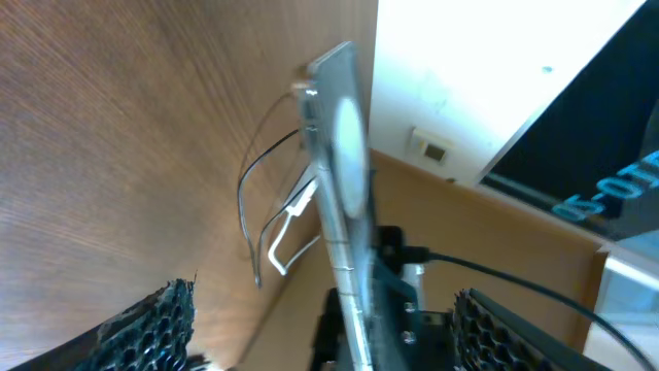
The photo places the spot at pixel (x=125, y=59) at a depth of 24 centimetres.
The spot at pixel (x=177, y=147) appears at a camera distance of 33 centimetres.
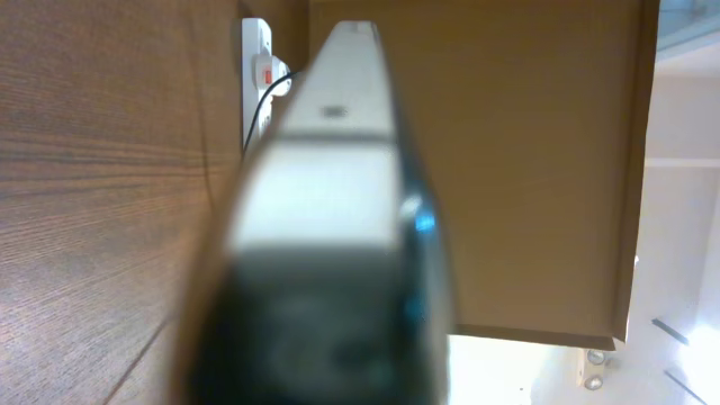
The photo places the spot at pixel (x=205, y=30) at a depth of 41 centimetres.
The spot at pixel (x=246, y=54) appears at a camera distance of 51 centimetres.
